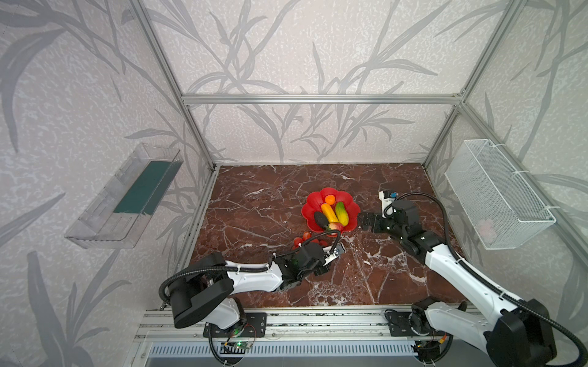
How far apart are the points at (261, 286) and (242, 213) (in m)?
0.529
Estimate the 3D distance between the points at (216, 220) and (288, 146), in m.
0.509
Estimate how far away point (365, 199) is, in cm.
109.8
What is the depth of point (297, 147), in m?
1.198
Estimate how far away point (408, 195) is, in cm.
72.2
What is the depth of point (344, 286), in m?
0.838
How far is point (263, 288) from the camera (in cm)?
58.0
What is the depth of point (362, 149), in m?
1.216
